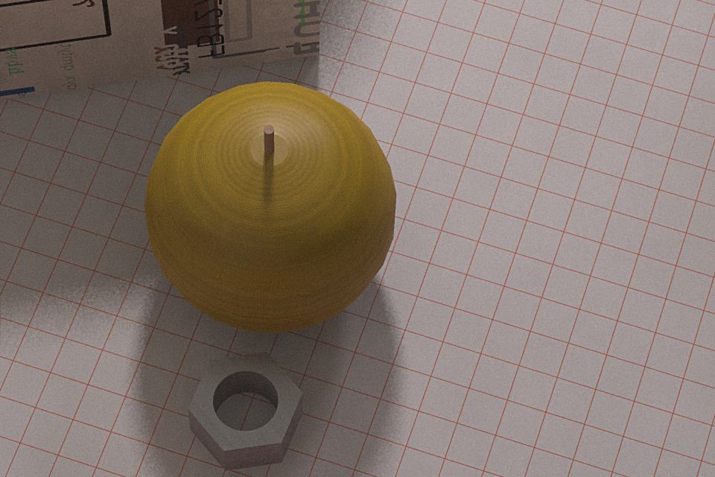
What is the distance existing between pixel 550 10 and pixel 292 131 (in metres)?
0.120

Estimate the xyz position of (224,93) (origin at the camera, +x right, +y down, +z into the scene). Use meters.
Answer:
(-0.034, -0.037, 0.630)

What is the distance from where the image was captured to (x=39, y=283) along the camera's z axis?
660 mm

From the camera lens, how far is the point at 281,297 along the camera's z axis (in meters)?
0.615

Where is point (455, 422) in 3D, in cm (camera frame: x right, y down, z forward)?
(2.6, 4.8, 64.3)

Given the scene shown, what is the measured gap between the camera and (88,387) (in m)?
0.646

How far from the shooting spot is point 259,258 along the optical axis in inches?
23.95

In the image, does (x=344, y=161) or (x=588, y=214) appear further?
(x=588, y=214)

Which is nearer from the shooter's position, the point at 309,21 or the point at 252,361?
the point at 252,361

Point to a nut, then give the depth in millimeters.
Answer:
(239, 381), 639 millimeters

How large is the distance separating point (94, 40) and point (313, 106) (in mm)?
77

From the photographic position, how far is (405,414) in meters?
0.644

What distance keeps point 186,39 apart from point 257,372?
0.327ft

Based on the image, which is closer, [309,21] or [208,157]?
[208,157]

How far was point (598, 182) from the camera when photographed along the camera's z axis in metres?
0.677

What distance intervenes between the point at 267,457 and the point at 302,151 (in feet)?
0.265

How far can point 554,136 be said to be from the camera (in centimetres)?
68.4

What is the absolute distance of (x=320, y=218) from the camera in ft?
1.997
